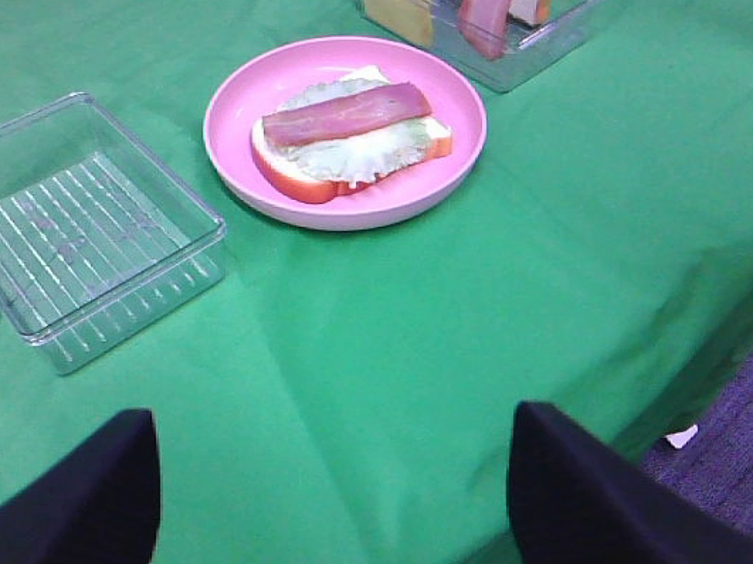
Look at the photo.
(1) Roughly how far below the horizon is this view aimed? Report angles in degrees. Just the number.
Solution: 51
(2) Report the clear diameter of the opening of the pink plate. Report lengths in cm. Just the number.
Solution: 19.5
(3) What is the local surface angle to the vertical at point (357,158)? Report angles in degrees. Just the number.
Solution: 80
